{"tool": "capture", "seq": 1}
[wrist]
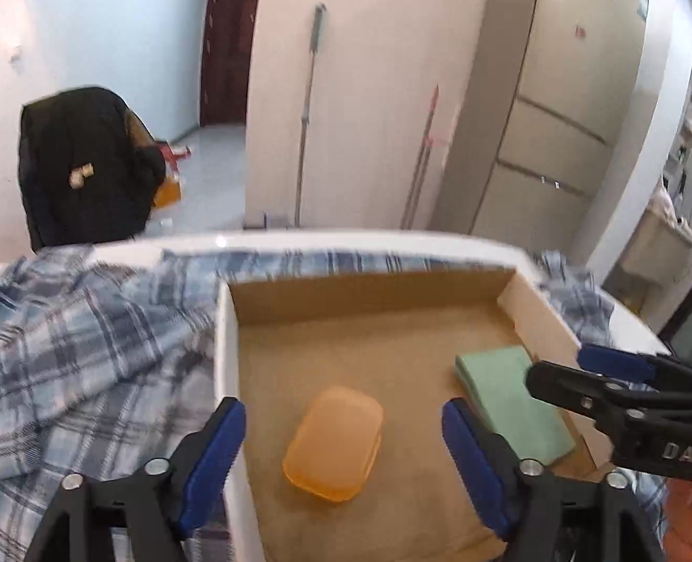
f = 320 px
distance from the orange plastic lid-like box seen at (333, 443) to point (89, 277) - 250 mm.
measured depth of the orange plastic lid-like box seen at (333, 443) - 143 mm.
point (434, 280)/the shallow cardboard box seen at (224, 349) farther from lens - Point (434, 280).
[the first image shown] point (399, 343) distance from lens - 225 mm.
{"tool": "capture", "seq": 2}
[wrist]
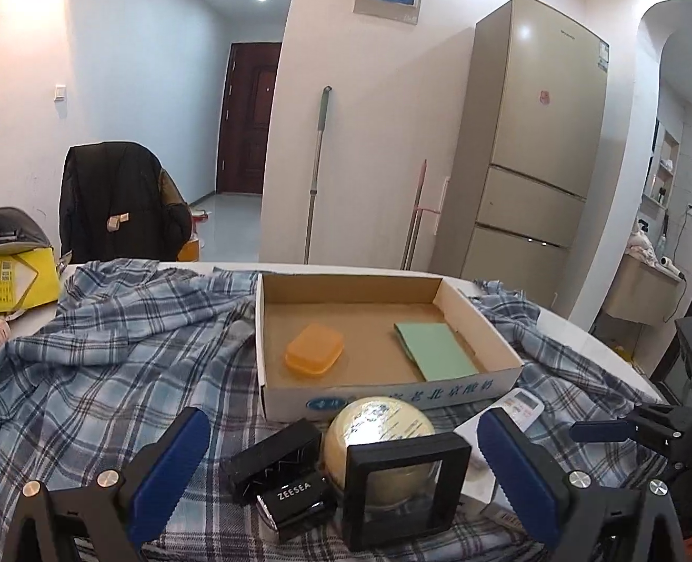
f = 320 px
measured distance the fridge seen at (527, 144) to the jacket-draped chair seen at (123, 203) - 1642 mm.
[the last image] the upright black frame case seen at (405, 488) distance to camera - 157 mm.
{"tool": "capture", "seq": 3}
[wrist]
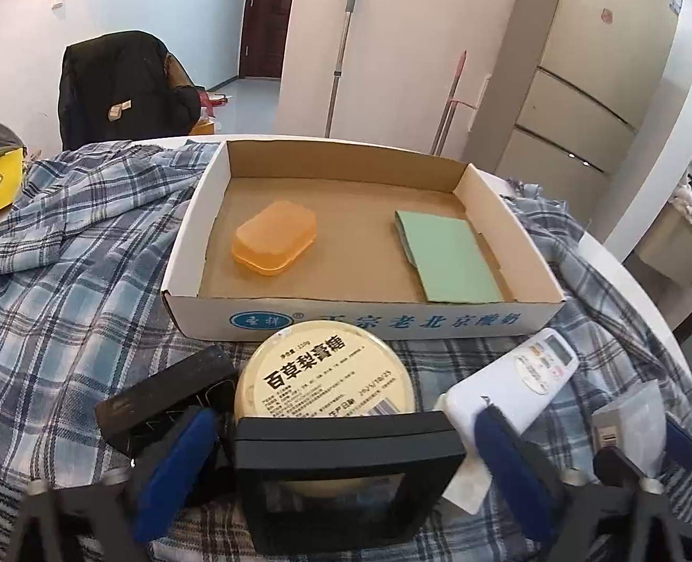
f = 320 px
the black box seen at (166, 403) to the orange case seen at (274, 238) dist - 125 mm.
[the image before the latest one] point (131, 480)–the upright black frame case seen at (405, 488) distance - 153 mm.
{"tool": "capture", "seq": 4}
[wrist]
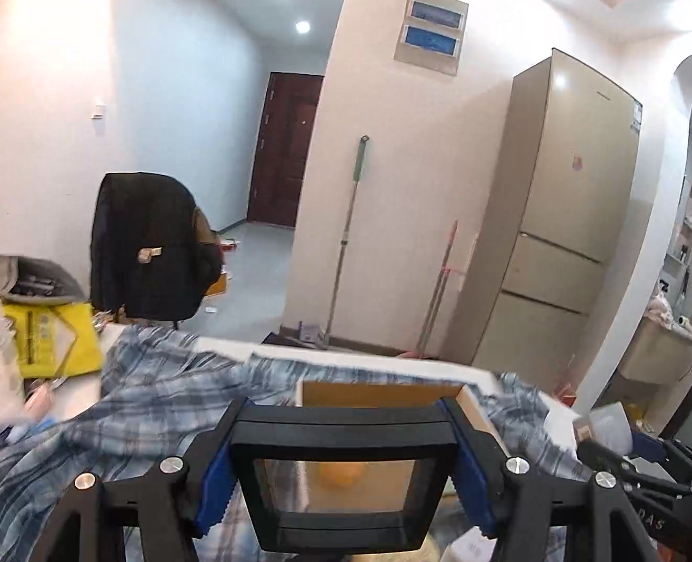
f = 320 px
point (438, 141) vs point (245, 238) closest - Point (438, 141).
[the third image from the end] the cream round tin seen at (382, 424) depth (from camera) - 187 mm.
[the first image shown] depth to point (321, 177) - 1465 mm.
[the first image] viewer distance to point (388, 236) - 360 mm.
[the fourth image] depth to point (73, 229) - 1336 mm.
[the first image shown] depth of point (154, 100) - 2293 mm.
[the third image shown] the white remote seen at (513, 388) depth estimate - 146 mm.
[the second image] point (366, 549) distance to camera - 140 mm.
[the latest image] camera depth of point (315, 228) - 1666 mm.
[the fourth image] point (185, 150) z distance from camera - 2389 mm.
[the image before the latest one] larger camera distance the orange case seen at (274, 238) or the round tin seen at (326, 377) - The orange case.
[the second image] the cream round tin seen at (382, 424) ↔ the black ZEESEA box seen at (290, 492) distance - 71 mm.
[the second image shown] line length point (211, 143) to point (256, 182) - 826 mm.
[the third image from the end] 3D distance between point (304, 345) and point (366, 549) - 184 mm.
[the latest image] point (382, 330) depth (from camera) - 1820 mm.
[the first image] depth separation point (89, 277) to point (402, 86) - 997 mm.
